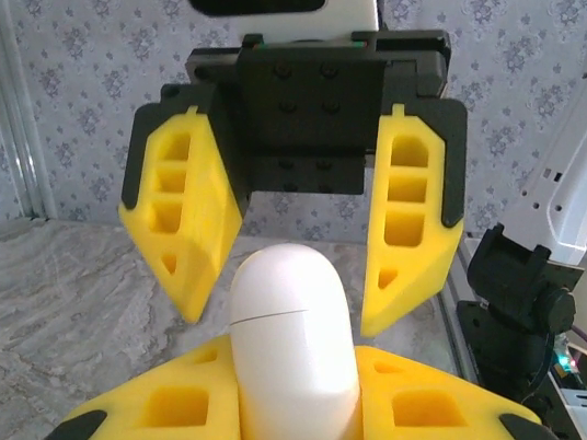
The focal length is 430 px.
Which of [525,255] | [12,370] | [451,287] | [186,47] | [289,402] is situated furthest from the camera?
[186,47]

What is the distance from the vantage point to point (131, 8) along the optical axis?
64.8cm

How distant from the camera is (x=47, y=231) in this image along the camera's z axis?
70.5cm

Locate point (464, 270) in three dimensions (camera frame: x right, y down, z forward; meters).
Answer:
(0.254, 0.075, 0.639)

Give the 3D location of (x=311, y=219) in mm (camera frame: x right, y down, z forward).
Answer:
(32, -1, 763)

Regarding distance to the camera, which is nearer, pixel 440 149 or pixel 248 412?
pixel 248 412

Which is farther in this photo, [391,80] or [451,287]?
[451,287]

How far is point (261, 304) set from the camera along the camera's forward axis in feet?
0.229

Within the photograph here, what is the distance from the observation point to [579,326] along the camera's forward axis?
540mm

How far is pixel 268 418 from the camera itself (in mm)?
64

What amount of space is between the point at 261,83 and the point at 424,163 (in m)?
0.059

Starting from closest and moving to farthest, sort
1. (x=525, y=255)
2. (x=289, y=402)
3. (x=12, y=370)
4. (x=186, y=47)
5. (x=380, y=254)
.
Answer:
(x=289, y=402) → (x=380, y=254) → (x=525, y=255) → (x=12, y=370) → (x=186, y=47)

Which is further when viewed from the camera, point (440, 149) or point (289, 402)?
point (440, 149)

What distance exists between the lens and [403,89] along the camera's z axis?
133 mm

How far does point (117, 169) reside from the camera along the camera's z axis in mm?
777

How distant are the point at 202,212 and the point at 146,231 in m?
0.018

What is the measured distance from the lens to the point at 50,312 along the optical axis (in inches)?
20.42

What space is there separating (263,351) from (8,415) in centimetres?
43.9

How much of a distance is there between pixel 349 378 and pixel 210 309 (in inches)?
19.28

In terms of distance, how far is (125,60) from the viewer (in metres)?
0.686

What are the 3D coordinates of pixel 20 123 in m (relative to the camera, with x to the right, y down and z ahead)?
(-0.485, -0.172, 0.745)

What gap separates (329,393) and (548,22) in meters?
0.685

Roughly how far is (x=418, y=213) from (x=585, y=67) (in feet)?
1.033
